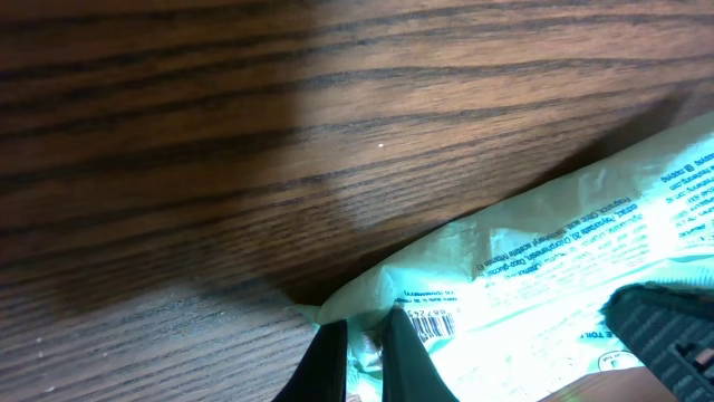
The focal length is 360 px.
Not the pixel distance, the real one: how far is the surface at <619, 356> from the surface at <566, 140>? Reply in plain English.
Around 8.0 cm.
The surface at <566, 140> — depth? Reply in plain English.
About 9.8 cm.
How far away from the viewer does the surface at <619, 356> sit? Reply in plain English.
Looks like 12.1 cm.
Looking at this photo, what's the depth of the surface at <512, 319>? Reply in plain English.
Looks like 9.9 cm.
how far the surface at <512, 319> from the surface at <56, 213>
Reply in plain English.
approx 10.6 cm
